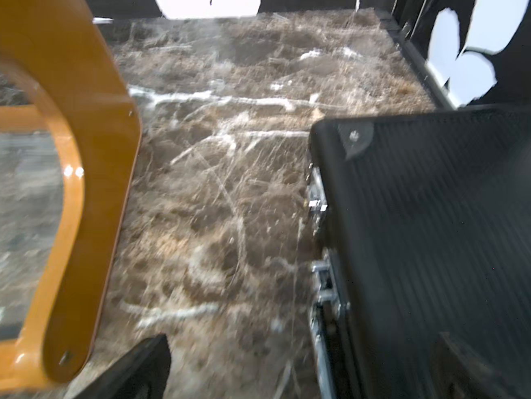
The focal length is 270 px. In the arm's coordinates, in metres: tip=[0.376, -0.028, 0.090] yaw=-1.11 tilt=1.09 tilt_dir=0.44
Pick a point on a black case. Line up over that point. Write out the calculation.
Black case: pixel (500, 236)
Going straight down, the gripper lands at: (292, 370)
Offset right in the picture ≈ 0.107 m
Offset up in the picture ≈ 0.051 m
Picture right, in the arm's axes = (cos(yaw), sin(yaw)) = (cos(-1.11), sin(-1.11)) = (0.445, -0.896)
Picture up, in the arm's axes = (-sin(yaw), cos(yaw)) = (0.896, 0.445)
Move = offset right × picture right + offset up × picture up = 0.107 × (0.445, -0.896) + 0.051 × (0.896, 0.445) = (0.093, -0.073) m
New position = tip + move = (0.376, -0.028) + (0.093, -0.073) = (0.469, -0.101) m
Distance to move = √(0.093² + (-0.073)²) = 0.118 m
Lined up already (within 0.02 m)? 0.118 ≥ 0.02, so no
